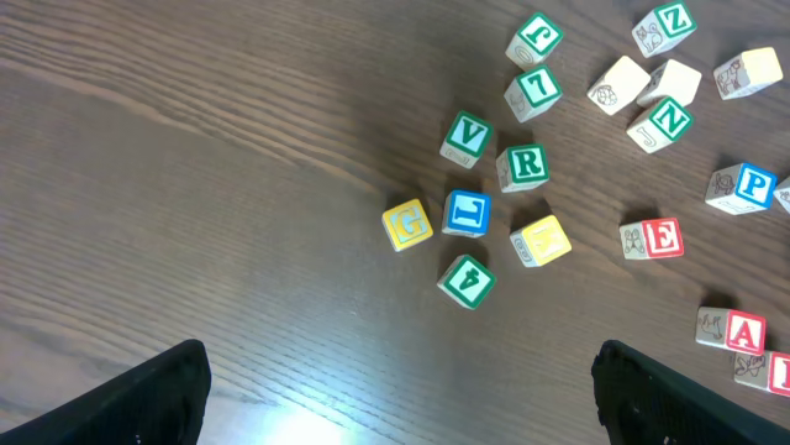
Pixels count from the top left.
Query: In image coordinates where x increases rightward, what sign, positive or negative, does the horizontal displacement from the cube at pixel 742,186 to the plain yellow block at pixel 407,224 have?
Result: Negative.
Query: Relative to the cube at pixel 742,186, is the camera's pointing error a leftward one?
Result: Yes.
